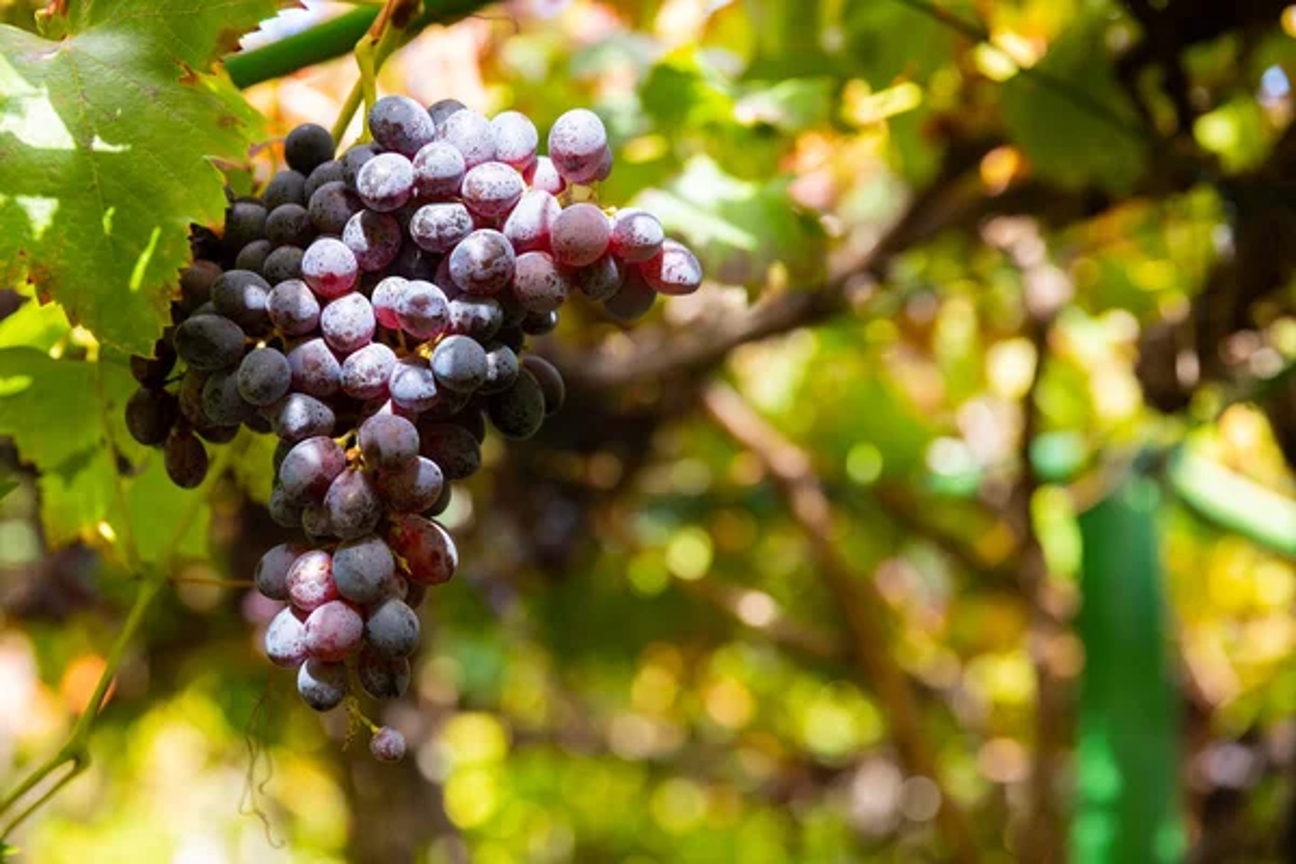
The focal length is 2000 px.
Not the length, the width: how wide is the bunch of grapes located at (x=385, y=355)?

About 130 millimetres

